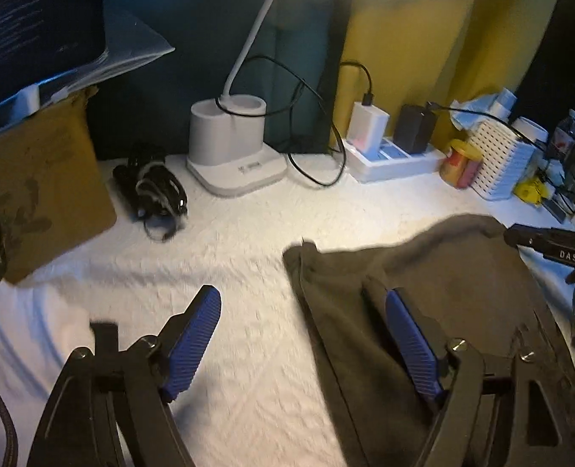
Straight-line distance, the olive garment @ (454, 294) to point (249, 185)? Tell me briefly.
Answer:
About 223 mm apart.
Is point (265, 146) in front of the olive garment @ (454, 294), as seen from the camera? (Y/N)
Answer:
N.
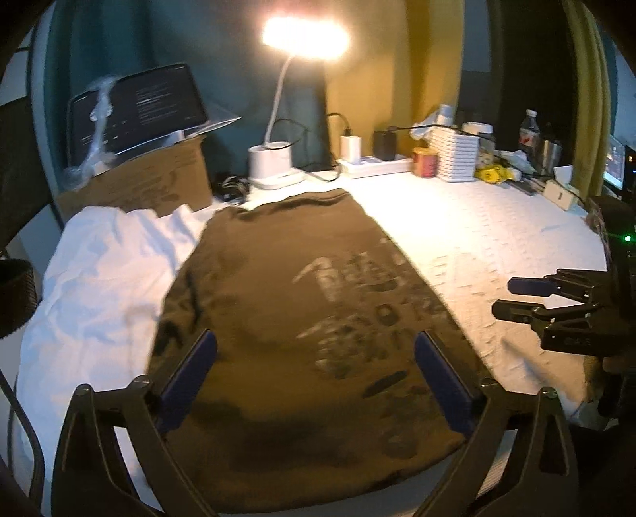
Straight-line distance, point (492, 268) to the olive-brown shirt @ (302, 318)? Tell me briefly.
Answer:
About 253 mm apart.
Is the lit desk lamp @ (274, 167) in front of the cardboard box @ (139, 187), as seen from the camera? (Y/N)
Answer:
N.
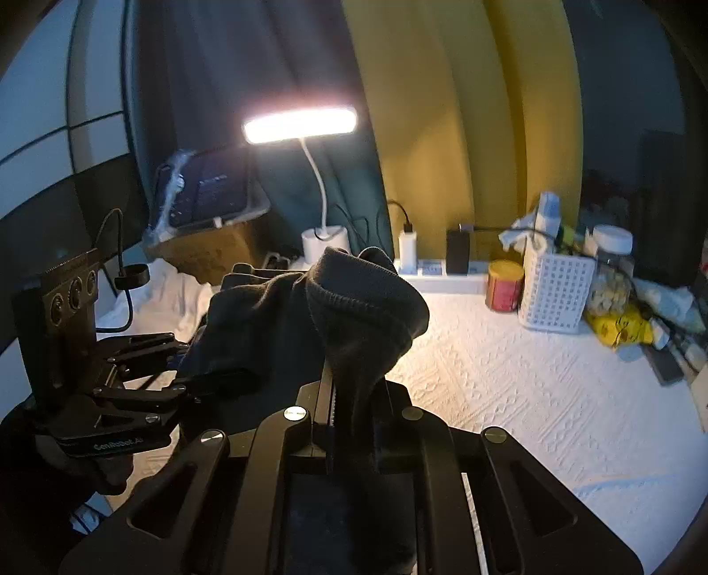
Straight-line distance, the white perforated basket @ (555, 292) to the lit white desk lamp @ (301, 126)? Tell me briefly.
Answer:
About 404 mm apart.
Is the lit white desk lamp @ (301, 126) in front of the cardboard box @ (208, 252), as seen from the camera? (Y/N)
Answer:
Y.
